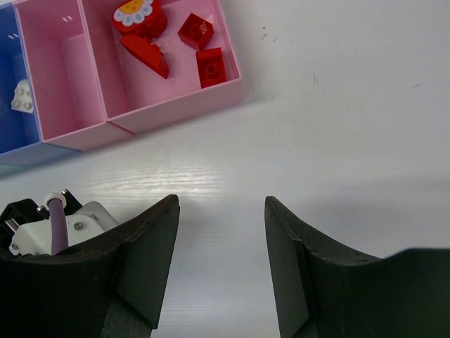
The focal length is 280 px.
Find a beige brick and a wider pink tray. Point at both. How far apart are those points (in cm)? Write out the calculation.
Beige brick: at (21, 98), depth: about 35.0 cm
Wider pink tray: at (175, 113), depth: about 32.3 cm
Difference across the image: about 20.5 cm
Depth difference = 35.0 - 32.3 = 2.7 cm
Total distance = sqrt(difference across the image^2 + depth difference^2) = sqrt(20.5^2 + 2.7^2) = 20.7 cm
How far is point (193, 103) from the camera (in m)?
0.31
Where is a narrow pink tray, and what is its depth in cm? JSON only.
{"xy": [63, 77], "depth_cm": 35.8}
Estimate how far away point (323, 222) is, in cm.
32.7
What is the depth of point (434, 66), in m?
0.33
